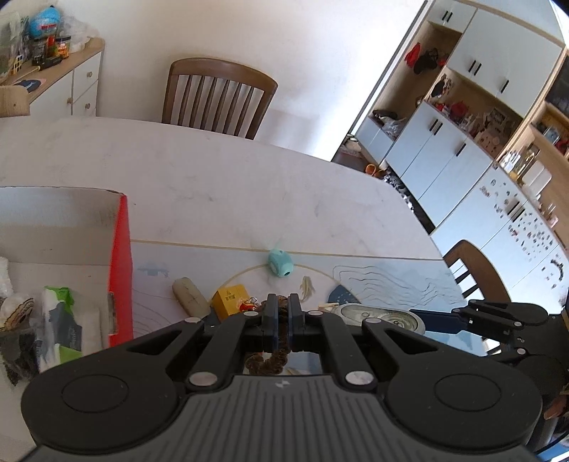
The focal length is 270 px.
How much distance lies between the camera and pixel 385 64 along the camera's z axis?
3.459 feet

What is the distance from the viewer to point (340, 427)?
0.04 metres

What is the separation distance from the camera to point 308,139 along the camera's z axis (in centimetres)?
134.8

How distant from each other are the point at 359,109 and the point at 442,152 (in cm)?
118.9

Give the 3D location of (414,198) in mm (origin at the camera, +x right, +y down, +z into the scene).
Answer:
(1259, -362, 2275)

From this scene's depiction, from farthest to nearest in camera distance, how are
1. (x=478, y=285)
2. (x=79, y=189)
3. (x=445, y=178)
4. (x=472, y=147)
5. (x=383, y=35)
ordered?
1. (x=445, y=178)
2. (x=472, y=147)
3. (x=383, y=35)
4. (x=478, y=285)
5. (x=79, y=189)

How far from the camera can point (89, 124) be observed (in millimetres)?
384

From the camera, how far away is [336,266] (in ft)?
1.29

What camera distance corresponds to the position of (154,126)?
45.2cm

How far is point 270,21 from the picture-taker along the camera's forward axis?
81.7 cm

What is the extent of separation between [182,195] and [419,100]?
264.2 centimetres

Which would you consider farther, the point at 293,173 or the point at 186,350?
the point at 293,173

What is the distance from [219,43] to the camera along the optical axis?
848 mm

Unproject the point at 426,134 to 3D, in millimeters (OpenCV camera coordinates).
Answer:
(1340, -941, 2066)

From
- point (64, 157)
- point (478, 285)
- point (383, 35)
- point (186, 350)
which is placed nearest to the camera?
point (186, 350)

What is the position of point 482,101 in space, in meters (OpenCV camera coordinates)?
(1.894, -1.279, 1.720)

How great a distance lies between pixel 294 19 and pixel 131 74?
28.02 inches

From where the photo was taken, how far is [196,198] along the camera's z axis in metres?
0.37

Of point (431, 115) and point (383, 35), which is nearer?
point (383, 35)

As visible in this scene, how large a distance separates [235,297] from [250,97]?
3.285ft

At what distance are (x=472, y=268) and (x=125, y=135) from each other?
94.0 cm

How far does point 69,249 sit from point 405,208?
0.69m

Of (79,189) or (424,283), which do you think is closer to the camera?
(79,189)
